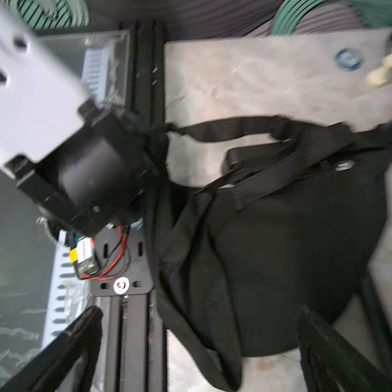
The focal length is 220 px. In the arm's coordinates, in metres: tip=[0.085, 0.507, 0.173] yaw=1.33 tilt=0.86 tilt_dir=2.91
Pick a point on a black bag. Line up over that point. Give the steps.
Black bag: at (282, 254)
Spot straight below the gripper: (195, 303)
Error right in the image ≈ 0.095 m
Error up in the image ≈ 0.047 m
Image right, in the arm's axes = (cos(yaw), sin(yaw)) = (cos(1.33), sin(1.33)) = (0.238, 0.971)
Image up, in the arm's axes = (-sin(yaw), cos(yaw)) = (-0.971, 0.238)
Move = error right × image right + error up × image up = 0.095 × (0.238, 0.971) + 0.047 × (-0.971, 0.238) = (-0.023, 0.103) m
Goal = tip + move = (0.085, 0.507) + (-0.023, 0.103) = (0.062, 0.610) m
Length of the move = √((-0.023)² + 0.103²) = 0.106 m
Lined up before moving (within 0.02 m)? 0.106 ≥ 0.02, so no
